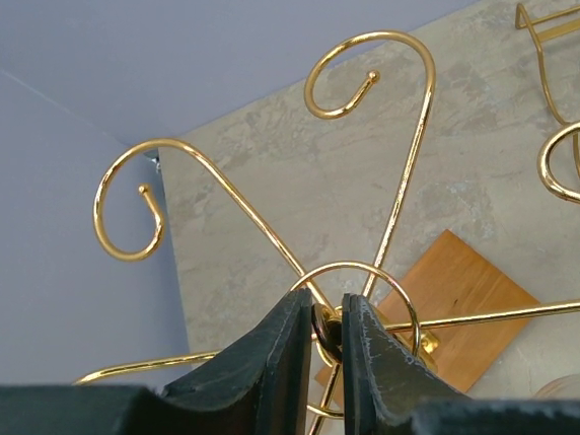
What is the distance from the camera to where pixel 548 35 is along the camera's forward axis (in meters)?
0.430

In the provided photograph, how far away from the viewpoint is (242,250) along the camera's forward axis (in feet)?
1.811

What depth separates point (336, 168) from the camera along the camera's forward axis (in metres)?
0.534

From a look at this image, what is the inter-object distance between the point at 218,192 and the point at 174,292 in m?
0.140

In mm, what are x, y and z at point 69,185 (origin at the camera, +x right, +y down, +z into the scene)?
(-242, -36, 519)

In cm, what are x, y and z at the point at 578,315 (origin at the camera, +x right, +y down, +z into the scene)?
(27.9, 9.6, 38.6)

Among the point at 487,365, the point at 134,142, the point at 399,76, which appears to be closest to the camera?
the point at 487,365

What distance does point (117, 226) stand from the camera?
0.562m

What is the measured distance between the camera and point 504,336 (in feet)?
1.291

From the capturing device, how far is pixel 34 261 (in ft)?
1.455

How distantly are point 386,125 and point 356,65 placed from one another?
0.330ft

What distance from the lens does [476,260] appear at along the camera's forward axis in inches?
16.54

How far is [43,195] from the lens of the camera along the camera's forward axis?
482mm

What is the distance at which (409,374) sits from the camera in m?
0.076

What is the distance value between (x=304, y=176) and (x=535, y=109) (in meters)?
0.281

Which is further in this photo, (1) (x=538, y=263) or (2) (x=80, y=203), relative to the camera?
(2) (x=80, y=203)

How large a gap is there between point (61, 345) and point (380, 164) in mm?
376

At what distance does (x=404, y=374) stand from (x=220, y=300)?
48.6 centimetres

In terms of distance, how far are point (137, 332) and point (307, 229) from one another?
226 mm

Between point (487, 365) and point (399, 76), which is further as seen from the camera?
point (399, 76)

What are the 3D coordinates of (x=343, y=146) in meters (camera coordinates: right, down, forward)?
(0.067, -0.088, 0.538)

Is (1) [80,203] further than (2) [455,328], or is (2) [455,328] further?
(1) [80,203]

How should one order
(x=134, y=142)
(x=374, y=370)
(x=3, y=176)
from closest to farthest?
1. (x=374, y=370)
2. (x=3, y=176)
3. (x=134, y=142)
